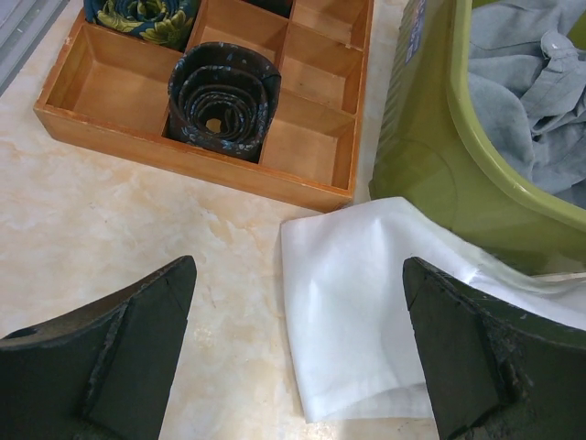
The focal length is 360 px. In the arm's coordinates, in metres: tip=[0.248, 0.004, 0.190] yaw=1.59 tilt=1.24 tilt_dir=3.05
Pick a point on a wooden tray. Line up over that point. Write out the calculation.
Wooden tray: at (103, 101)
Spot straight below the gripper: (240, 311)
Offset right in the picture ≈ -0.138 m
Offset up in the picture ≈ 0.181 m
Picture right, in the arm's axes = (cos(yaw), sin(yaw)) = (cos(1.59), sin(1.59)) = (-0.019, 1.000)
Picture up, in the arm's axes = (-sin(yaw), cos(yaw)) = (-1.000, -0.019)
Move = offset right × picture right + offset up × picture up = -0.138 × (-0.019, 1.000) + 0.181 × (-1.000, -0.019) = (-0.178, -0.141) m
Goal = tip + move = (0.248, 0.004) + (-0.178, -0.141) = (0.070, -0.137) m
Length of the move = √((-0.178)² + (-0.141)²) = 0.227 m
Lined up to begin with (within 0.02 m)? 0.227 ≥ 0.02, so no
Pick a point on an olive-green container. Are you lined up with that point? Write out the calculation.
Olive-green container: at (438, 160)
Spot straight below the gripper: (240, 311)
Offset right in the picture ≈ 0.124 m
Offset up in the picture ≈ 0.101 m
Picture right, in the arm's axes = (cos(yaw), sin(yaw)) = (cos(1.59), sin(1.59)) = (-0.019, 1.000)
Picture up, in the arm's axes = (-sin(yaw), cos(yaw)) = (-1.000, -0.019)
Move = offset right × picture right + offset up × picture up = 0.124 × (-0.019, 1.000) + 0.101 × (-1.000, -0.019) = (-0.103, 0.122) m
Goal = tip + move = (0.248, 0.004) + (-0.103, 0.122) = (0.145, 0.126) m
Length of the move = √((-0.103)² + 0.122²) = 0.160 m
Lined up (within 0.02 m)? 0.160 ≥ 0.02, so no
